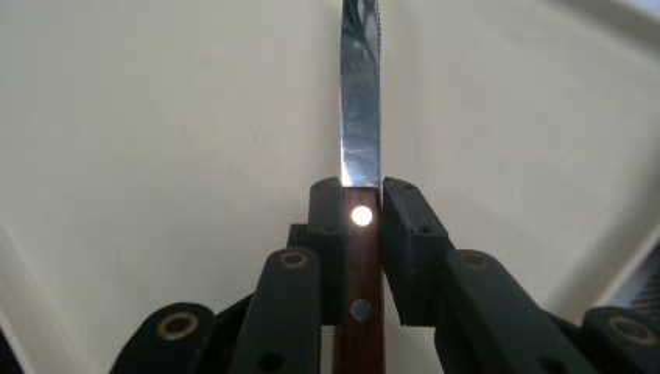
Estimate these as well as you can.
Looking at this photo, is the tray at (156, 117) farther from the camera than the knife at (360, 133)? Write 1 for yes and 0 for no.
1
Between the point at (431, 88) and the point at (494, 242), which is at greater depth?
the point at (431, 88)
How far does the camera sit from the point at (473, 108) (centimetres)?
14.3 centimetres
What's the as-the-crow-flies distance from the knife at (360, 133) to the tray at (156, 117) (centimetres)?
11.5 centimetres
